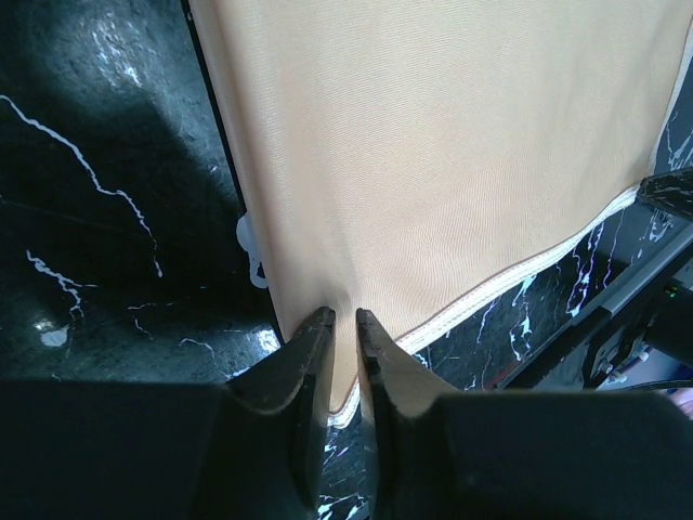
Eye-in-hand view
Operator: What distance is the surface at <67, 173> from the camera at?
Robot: 0.089 meters
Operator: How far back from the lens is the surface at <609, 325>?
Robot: 0.351 meters
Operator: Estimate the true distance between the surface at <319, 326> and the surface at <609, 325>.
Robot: 0.324 meters
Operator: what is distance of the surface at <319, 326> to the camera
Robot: 0.122 meters
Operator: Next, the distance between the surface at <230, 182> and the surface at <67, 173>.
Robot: 0.036 meters
